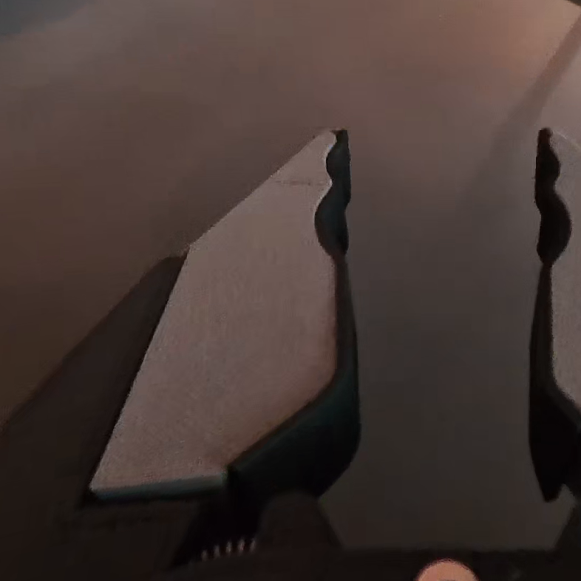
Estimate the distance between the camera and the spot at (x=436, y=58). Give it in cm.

~22.9 centimetres.

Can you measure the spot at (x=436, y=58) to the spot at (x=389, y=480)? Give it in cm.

~16.1 centimetres.

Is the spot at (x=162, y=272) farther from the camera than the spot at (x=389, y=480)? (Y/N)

N.

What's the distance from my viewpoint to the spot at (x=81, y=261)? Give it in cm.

~21.9 centimetres.

